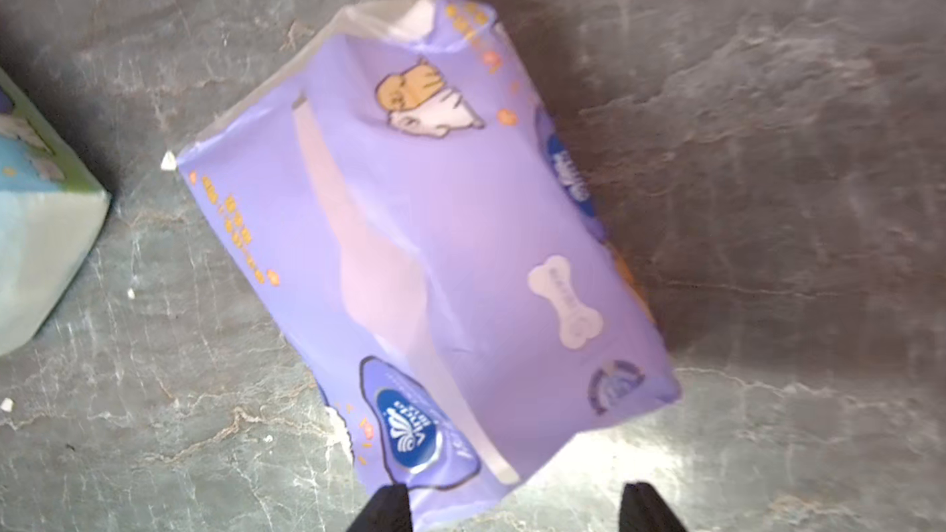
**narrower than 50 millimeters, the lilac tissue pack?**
No.

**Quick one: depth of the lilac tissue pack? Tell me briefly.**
From the lens, the lilac tissue pack is about 117 millimeters away.

